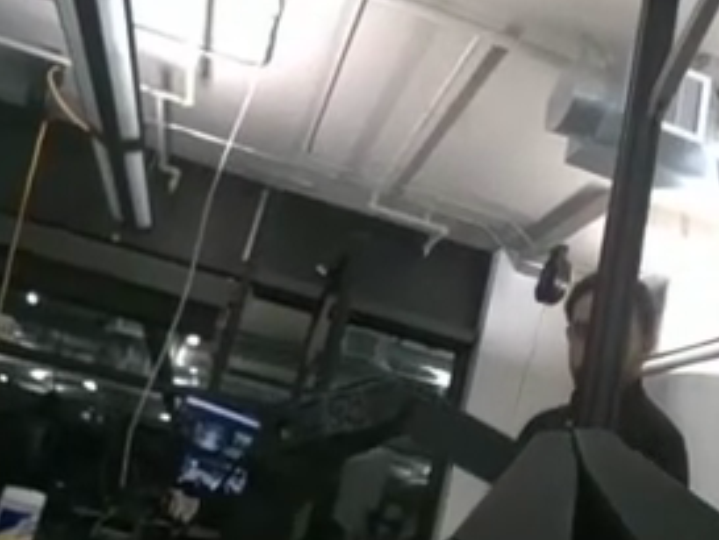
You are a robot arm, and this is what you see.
The extra depth of point (456, 301) over point (317, 43) is 126 centimetres.
Along the optical axis, point (48, 325) is offset behind point (691, 143) by 171 centimetres.
Point (317, 43) and point (456, 301) sit about 184 centimetres from each other.
The z-distance from the camera to point (538, 343) is 472 centimetres.
The depth offset of point (438, 217) relative to point (198, 451) is 107 centimetres.
